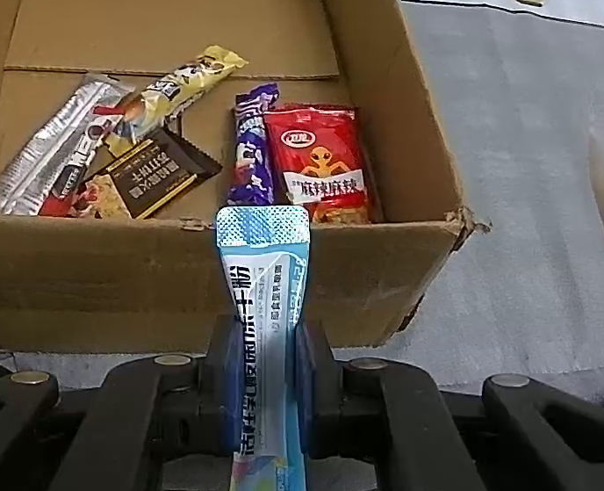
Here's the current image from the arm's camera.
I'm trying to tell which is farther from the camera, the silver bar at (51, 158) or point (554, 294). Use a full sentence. Comparing the silver bar at (51, 158) with point (554, 294), the object at greater depth is point (554, 294).
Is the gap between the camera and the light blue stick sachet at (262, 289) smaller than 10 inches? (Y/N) Y
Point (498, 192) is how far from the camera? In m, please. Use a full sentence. Measured from the camera, point (498, 192) is 0.513 meters away.
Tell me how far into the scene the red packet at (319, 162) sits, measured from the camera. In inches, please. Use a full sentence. The depth of the red packet at (319, 162) is 16.9 inches.
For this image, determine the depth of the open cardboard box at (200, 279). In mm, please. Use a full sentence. The z-distance from the camera to the open cardboard box at (200, 279) is 328 millimeters.
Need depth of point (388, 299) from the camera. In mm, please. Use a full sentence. Point (388, 299) appears at a camera distance of 379 millimeters.
